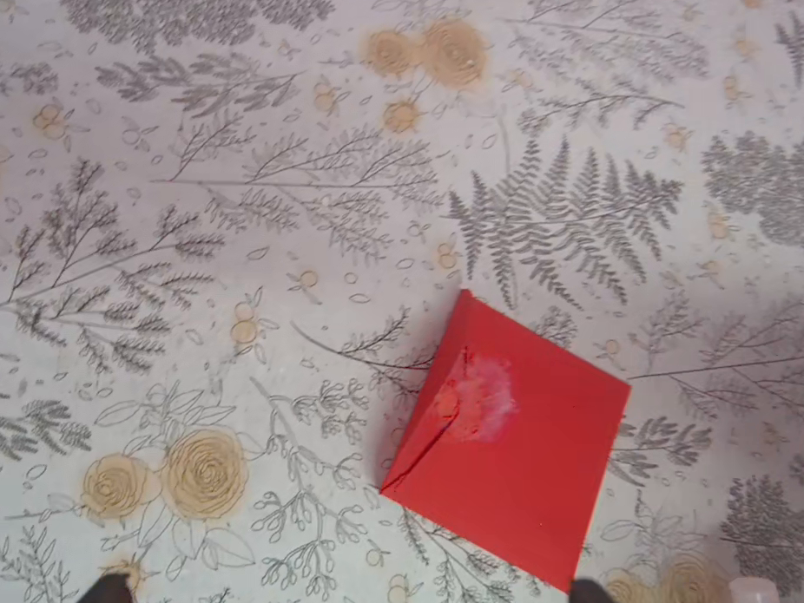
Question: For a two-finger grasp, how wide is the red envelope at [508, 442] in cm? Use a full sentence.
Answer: The physical width of the red envelope at [508, 442] comes out to 10.5 cm.

